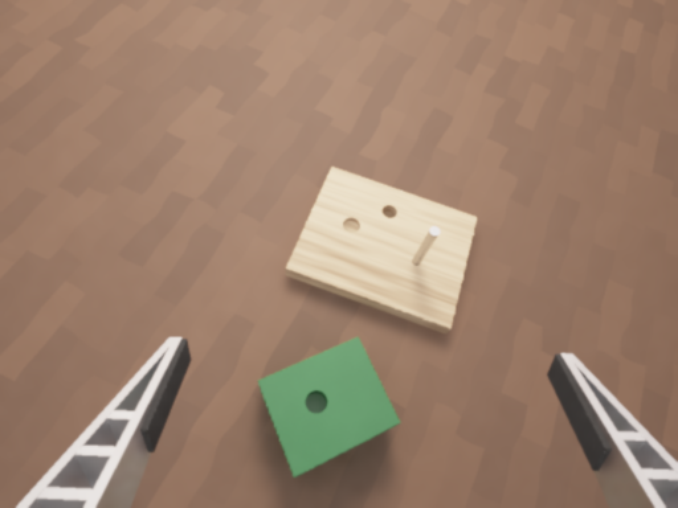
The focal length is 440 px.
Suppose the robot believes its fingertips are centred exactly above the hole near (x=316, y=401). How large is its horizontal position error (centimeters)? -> 0.9 cm
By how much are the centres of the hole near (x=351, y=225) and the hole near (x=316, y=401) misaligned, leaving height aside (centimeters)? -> 12.4 cm
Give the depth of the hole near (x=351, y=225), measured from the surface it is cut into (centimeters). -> 0.5 cm
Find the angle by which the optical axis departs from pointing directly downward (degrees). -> 27°
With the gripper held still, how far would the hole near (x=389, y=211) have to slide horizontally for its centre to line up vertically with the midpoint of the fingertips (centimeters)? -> 14.6 cm
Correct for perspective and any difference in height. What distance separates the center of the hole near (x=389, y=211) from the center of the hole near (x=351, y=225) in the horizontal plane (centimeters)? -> 3.1 cm
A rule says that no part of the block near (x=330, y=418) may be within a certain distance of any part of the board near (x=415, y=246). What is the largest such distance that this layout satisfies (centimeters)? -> 3.2 cm
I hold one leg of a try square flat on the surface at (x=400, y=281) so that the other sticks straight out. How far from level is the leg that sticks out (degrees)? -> 90°
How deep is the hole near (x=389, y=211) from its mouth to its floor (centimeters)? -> 0.9 cm
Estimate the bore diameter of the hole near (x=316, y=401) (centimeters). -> 1.2 cm
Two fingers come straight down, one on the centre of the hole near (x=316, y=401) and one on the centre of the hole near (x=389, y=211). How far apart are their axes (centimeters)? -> 14.4 cm
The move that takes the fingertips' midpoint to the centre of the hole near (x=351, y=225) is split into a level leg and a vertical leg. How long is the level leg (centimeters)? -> 12.8 cm
